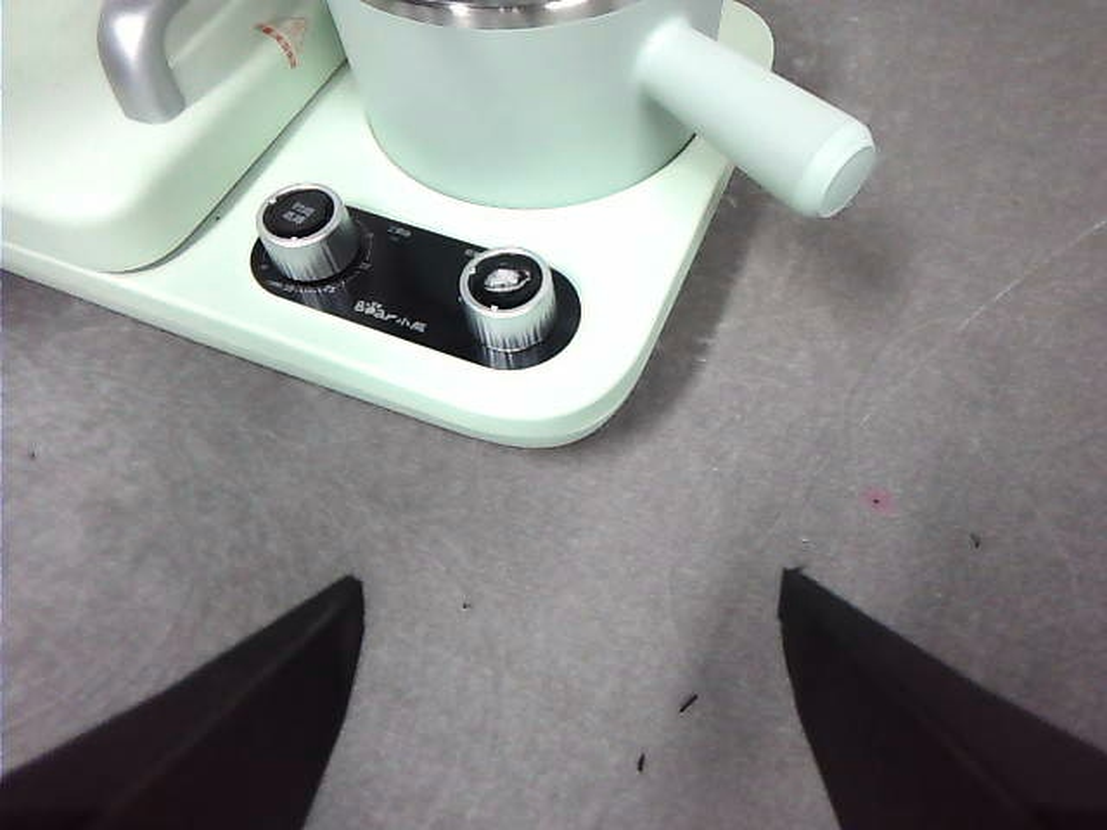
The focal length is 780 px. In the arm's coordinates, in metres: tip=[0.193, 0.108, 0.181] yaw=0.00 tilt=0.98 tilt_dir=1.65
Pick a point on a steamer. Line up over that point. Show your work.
Steamer: at (521, 104)
Where the gripper would land: (622, 786)
Offset right in the image ~ -0.023 m
Offset up in the image ~ 0.200 m
Image right, in the arm's axes = (cos(yaw), sin(yaw)) = (cos(0.00), sin(0.00)) = (1.000, 0.000)
Image up, in the arm's axes = (-sin(yaw), cos(yaw)) = (0.000, 1.000)
Move = offset right * image right + offset up * image up = -0.023 * (1.000, 0.000) + 0.200 * (0.000, 1.000) = (-0.023, 0.200) m
Goal = tip + move = (0.193, 0.108) + (-0.023, 0.200) = (0.170, 0.308) m
Distance to move = sqrt((-0.023)**2 + 0.200**2) = 0.201 m
Lined up before moving (within 0.02 m)? 0.201 >= 0.02, so no
